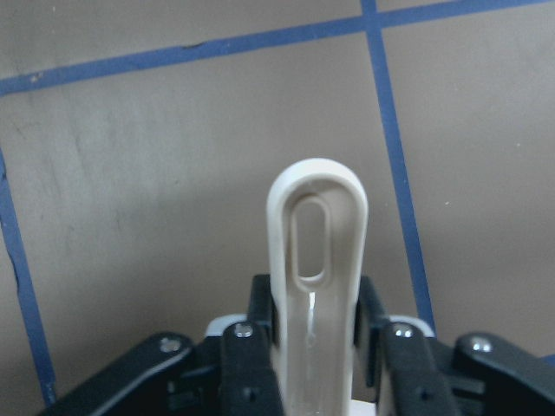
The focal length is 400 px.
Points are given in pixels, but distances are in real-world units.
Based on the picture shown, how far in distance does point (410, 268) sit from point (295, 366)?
0.378 feet

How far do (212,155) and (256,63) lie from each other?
0.061 m

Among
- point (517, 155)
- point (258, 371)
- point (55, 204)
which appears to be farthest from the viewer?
point (517, 155)

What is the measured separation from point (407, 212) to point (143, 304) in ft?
0.551

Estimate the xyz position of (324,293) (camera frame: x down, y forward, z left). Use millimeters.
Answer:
(34, 156, -17)

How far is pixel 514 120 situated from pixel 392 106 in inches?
3.13

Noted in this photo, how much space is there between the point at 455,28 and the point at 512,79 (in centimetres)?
4.9

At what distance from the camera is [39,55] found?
9.08 inches

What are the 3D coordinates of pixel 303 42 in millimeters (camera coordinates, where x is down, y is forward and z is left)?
(-100, 242, -13)

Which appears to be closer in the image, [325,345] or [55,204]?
[325,345]

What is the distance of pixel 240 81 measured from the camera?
239 millimetres

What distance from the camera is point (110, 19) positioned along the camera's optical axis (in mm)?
234

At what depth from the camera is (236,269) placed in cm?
23.9

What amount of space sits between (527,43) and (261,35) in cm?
16.9

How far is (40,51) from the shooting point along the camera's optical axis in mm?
231

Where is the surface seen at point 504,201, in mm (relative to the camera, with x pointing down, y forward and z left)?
(-3, 252, -140)

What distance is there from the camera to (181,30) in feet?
0.776

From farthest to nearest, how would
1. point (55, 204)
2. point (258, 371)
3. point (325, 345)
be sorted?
point (55, 204)
point (325, 345)
point (258, 371)

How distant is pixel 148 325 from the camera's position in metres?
0.236

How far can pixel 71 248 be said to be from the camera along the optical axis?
0.233m

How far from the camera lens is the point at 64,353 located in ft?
0.764

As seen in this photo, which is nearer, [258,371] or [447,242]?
[258,371]
